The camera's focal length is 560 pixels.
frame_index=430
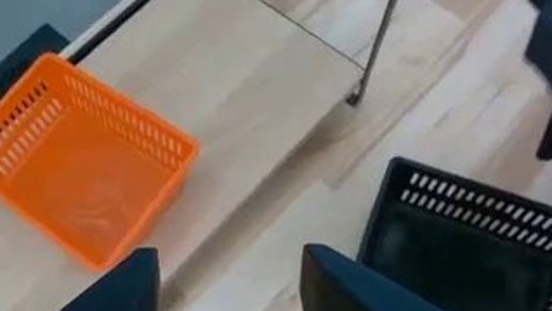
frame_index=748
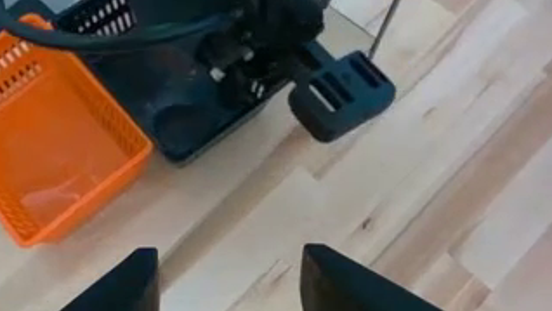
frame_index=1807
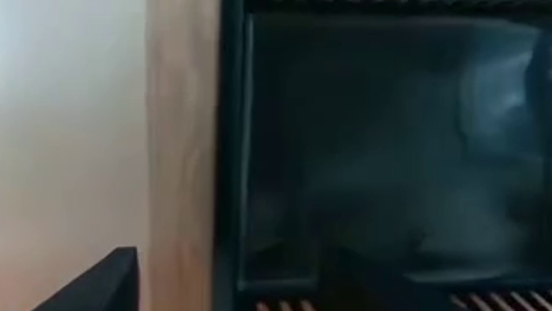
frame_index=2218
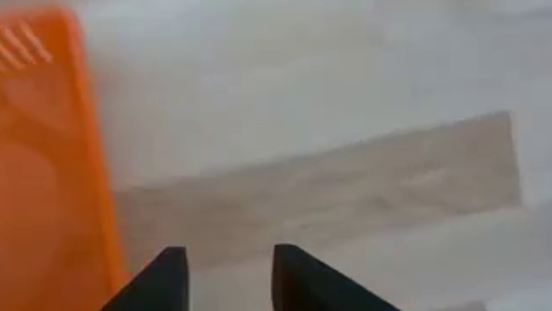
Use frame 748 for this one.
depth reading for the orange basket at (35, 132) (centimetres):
45
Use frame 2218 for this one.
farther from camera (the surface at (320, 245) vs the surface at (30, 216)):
surface at (320, 245)
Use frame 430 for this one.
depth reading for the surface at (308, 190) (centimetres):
49
